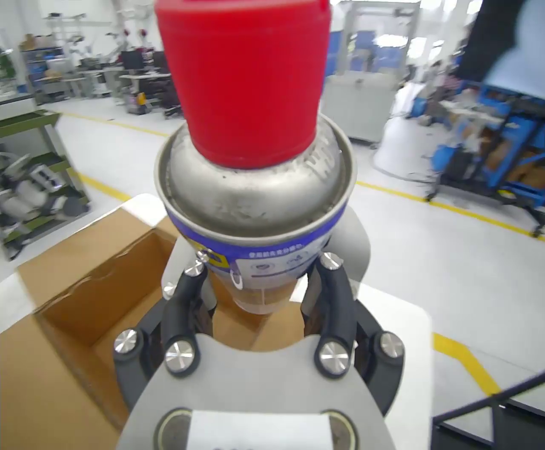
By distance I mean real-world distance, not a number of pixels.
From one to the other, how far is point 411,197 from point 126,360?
2453mm

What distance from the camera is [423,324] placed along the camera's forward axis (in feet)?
1.413

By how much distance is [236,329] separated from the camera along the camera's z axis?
1.381 ft

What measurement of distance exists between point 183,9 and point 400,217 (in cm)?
207.1

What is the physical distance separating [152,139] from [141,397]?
333.4 centimetres

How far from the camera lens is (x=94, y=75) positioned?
3.826 meters

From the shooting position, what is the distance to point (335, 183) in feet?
0.222

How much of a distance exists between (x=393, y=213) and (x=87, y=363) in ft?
6.781

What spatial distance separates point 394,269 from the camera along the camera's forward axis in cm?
129.5

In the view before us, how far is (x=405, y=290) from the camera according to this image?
3.859 ft

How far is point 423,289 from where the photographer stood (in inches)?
46.62

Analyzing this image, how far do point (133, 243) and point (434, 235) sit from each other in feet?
6.592

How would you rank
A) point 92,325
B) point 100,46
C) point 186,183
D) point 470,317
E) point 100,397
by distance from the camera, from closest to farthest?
point 186,183 → point 100,397 → point 92,325 → point 470,317 → point 100,46

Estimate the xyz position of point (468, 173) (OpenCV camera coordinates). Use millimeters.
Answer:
(2025, -410, 1874)

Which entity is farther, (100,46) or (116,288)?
(100,46)

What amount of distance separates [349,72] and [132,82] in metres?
3.504

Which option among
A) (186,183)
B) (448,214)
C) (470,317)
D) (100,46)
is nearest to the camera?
(186,183)

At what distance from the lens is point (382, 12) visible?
2.140m

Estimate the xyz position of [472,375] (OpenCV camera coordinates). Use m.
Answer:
(0.975, 0.761, 0.819)

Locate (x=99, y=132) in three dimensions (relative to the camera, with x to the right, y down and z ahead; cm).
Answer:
(-246.8, -120.4, 287.5)

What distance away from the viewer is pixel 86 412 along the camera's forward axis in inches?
7.72

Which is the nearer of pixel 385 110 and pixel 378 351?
pixel 378 351

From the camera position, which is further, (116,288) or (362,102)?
(362,102)
